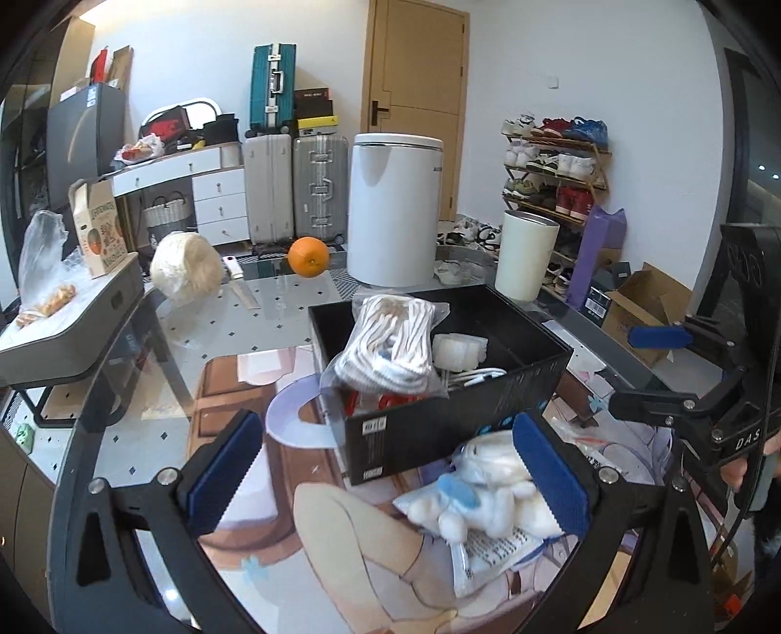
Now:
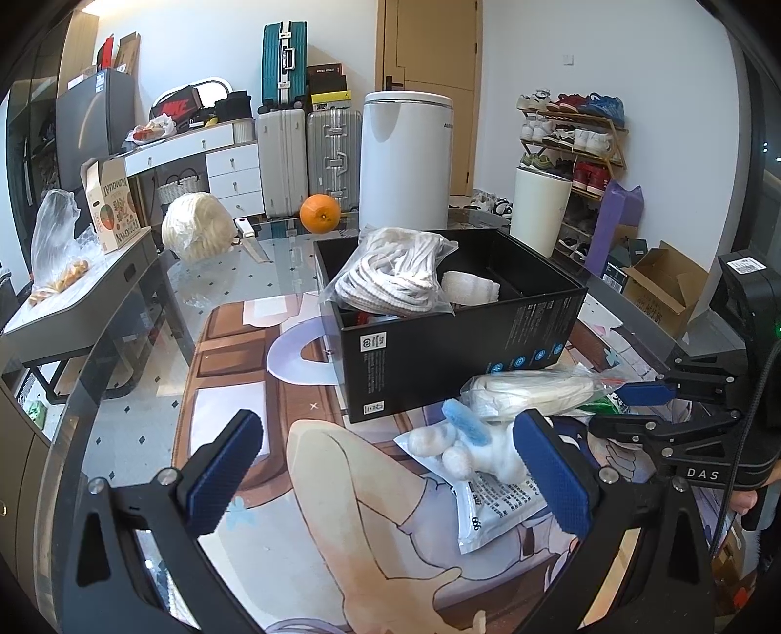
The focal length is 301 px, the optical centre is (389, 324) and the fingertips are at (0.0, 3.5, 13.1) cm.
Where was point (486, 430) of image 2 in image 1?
[475, 495]
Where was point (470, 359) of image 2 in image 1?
[461, 427]
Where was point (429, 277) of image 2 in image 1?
[425, 362]
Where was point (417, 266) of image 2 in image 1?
[413, 350]
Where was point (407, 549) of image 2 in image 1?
[410, 596]
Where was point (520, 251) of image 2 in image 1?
[509, 311]
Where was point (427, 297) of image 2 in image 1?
[422, 381]
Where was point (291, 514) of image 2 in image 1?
[303, 570]
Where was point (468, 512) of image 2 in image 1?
[462, 565]
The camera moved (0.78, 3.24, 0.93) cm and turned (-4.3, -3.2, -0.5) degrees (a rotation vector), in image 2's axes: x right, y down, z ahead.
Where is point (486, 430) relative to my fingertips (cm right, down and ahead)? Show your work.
Same point in image 1: (475, 495)
Lens distortion: too large to triangulate
Depth ≈ 13.4 cm
Right of the camera ≈ 4.7 cm
Down from the camera ≈ 5.1 cm
From the fingertips = (right, down, depth) - fingertips = (4.7, 5.1, 13.4) - (0.0, 3.5, 13.1) = (4.7, 1.6, 0.3) cm
Between the fingers? maybe
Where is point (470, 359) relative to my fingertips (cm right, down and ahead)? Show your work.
Same point in image 1: (461, 427)
Lens distortion: too large to triangulate
Depth ≈ 17.6 cm
Right of the camera ≈ 4.9 cm
Down from the camera ≈ 2.1 cm
From the fingertips = (right, down, depth) - fingertips = (4.9, 2.1, 17.6) - (0.0, 3.5, 13.1) = (4.9, -1.4, 4.5) cm
Between the fingers? no
